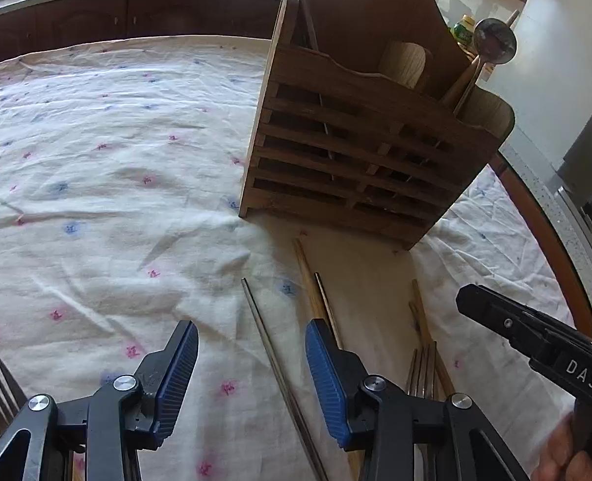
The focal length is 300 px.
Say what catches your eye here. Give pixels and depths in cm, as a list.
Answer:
- thin metal chopstick [289, 396]: 13.8 cm
- wooden utensil rack [361, 143]: 15.8 cm
- big white tablecloth [77, 183]: 16.8 cm

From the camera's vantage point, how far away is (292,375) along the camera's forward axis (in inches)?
5.71

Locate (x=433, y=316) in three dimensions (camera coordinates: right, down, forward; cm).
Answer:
(10.2, 5.4, 20.1)

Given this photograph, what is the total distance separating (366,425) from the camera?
6.3cm

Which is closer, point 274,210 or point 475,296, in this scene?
point 475,296

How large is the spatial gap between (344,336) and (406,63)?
6.15 inches

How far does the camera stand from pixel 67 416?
0.05 meters

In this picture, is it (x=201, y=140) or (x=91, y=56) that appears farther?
(x=91, y=56)

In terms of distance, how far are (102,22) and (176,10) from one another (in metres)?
0.27

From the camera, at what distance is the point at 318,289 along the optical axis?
0.18 m

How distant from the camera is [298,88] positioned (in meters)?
0.13

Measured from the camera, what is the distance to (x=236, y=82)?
31.5 cm

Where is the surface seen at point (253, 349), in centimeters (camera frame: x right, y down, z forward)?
(-2.0, 5.6, 14.7)

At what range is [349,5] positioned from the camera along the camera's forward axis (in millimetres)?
141

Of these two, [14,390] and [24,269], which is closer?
[14,390]

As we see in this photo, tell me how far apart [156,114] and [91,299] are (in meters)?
0.18

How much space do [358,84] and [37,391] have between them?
8.43 inches

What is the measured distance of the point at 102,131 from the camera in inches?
8.10
